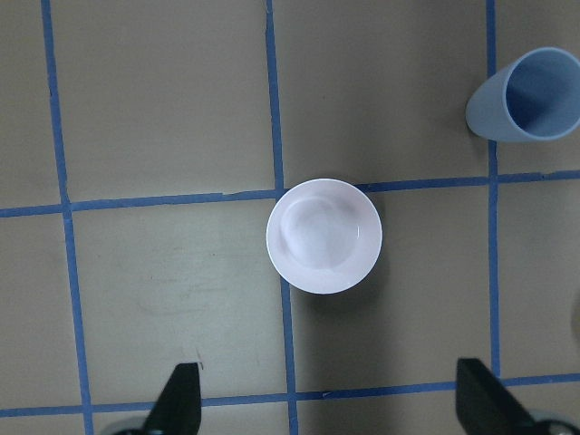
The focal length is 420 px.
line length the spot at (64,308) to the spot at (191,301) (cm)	14.7
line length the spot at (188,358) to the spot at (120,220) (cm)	17.7
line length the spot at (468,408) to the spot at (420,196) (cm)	36.2
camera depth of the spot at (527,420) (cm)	11.1
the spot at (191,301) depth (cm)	48.5
